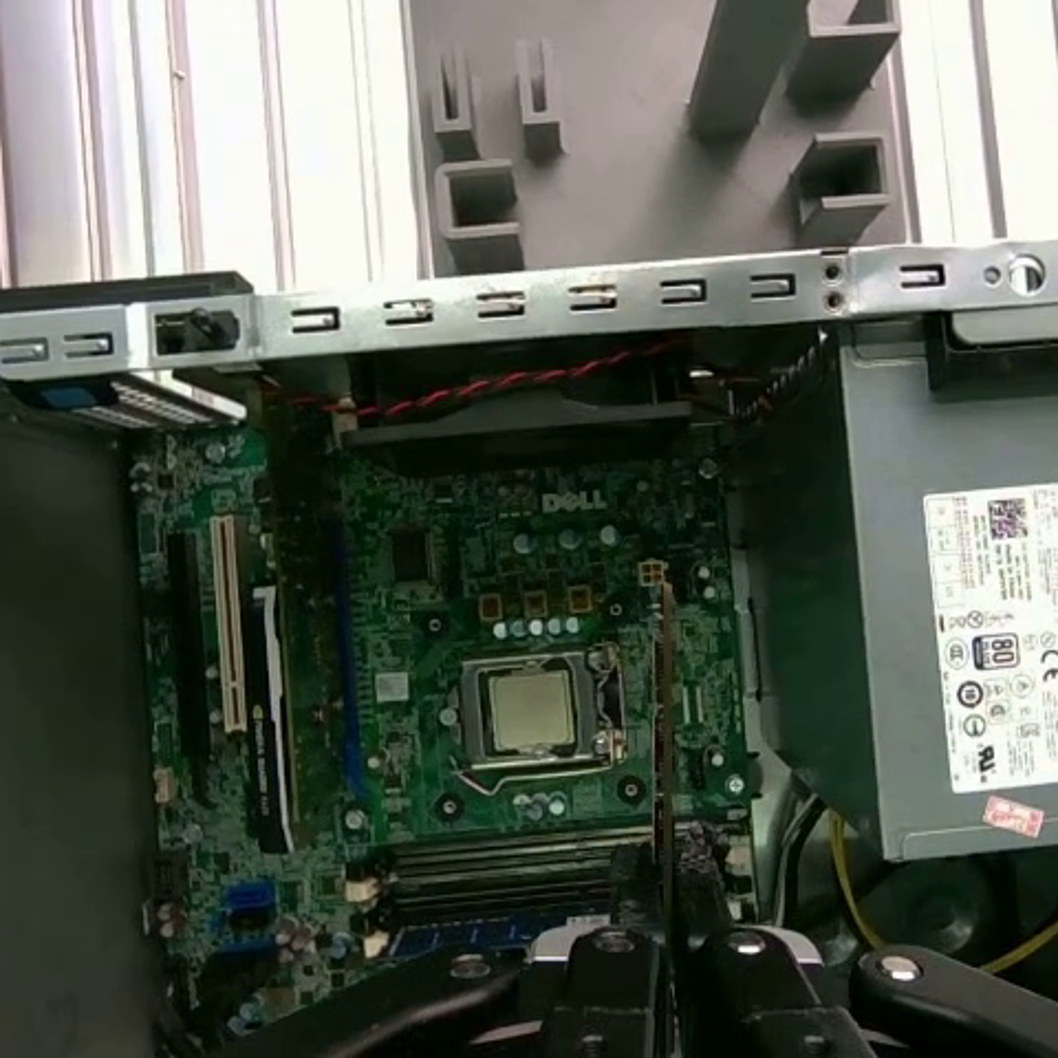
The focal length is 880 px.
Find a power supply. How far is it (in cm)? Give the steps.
Pixel: (964, 640)
Endpoints: (948, 335), (977, 852)
Apparent size = sqrt((977 - 948)**2 + (852 - 335)**2) = 518 px
Actual size ~ 13.2 cm
Distance = focal length * actual size / apparent size = 880 * 13.2 / 518 = 22.4 cm
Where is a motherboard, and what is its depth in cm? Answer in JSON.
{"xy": [501, 598], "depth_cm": 35.9}
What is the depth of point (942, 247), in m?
0.214
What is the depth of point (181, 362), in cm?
20.5
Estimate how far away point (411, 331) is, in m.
0.207
